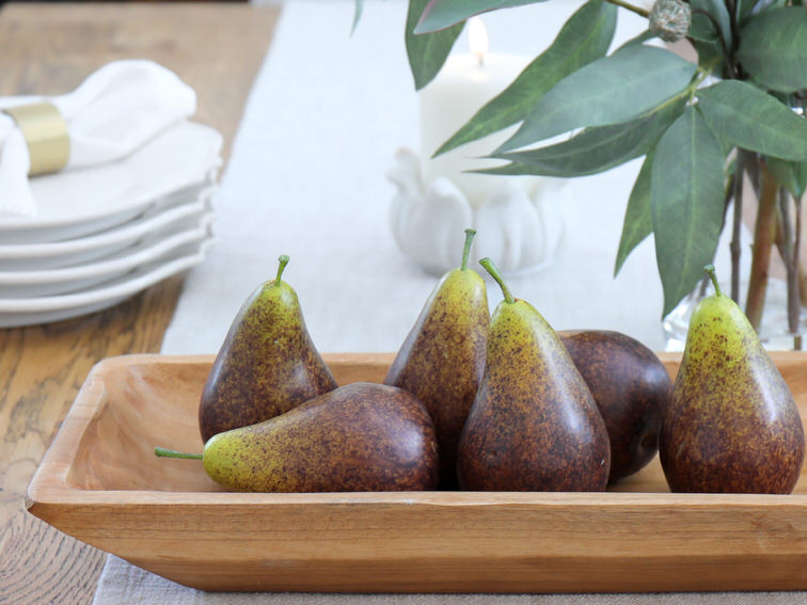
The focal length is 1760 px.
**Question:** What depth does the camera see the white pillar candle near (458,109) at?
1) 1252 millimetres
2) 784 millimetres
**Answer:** 1

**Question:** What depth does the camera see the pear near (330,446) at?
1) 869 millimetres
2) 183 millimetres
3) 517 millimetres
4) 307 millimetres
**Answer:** 1

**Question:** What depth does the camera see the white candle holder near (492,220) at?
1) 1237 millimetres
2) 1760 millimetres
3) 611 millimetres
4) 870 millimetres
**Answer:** 1

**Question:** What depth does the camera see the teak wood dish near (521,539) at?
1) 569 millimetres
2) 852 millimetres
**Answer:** 2

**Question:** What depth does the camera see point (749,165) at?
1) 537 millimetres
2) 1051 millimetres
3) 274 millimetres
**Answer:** 2

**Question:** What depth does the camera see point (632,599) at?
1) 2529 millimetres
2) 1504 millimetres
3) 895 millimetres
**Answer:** 3

